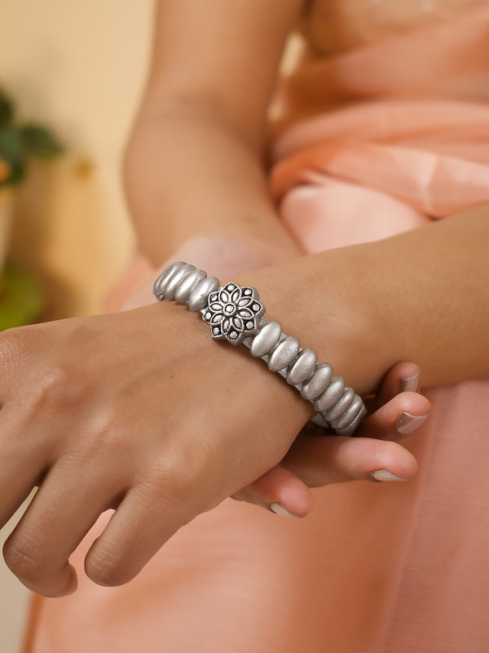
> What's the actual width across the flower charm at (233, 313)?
Best guess: 0.6 inches.
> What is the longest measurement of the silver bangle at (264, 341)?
Looks like 2.5 inches.
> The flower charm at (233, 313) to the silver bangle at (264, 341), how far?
0.4 inches or so.
